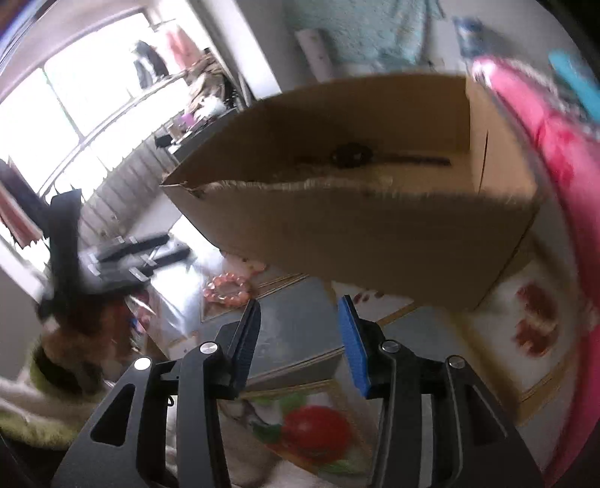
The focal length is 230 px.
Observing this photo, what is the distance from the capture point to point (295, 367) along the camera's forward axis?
0.167 meters

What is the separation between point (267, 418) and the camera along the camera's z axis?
0.147 meters

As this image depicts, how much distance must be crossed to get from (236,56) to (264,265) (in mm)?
1926

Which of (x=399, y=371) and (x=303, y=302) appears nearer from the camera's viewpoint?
(x=399, y=371)

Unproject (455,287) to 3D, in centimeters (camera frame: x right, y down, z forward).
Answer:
(10.2, 2.5, 12.3)

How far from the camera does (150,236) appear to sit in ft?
0.758

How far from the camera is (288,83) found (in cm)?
153.9

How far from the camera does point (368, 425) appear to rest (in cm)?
12.0

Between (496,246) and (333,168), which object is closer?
(496,246)

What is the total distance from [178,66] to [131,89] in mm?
563

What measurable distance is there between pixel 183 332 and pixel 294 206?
8.08 inches

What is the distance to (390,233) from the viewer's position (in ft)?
0.373

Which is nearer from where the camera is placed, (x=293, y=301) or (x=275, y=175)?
(x=293, y=301)

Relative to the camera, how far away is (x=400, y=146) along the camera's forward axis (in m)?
0.268

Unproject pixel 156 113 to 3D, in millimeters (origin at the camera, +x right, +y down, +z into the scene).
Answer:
(-1550, -1487, 1862)

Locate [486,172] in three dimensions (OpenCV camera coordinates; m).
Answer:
(0.172, -0.069, 0.149)

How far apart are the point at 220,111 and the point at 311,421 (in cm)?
183.0

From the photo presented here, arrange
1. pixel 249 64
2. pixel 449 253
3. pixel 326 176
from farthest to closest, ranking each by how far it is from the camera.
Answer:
1. pixel 249 64
2. pixel 326 176
3. pixel 449 253

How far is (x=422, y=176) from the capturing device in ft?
0.773

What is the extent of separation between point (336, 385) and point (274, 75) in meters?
1.917

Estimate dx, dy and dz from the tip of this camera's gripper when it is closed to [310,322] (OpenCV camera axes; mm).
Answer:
(10, 25, 59)

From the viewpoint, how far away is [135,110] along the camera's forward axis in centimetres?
166.6

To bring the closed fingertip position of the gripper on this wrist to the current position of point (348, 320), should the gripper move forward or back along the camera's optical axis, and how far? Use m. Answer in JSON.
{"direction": "back", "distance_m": 0.036}

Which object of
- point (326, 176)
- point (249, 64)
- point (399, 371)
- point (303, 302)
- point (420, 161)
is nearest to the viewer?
point (399, 371)

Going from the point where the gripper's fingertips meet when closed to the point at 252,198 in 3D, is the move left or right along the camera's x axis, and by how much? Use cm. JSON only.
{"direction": "left", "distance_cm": 3.0}

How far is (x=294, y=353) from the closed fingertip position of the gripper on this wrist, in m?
0.067

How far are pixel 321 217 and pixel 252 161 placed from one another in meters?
0.208
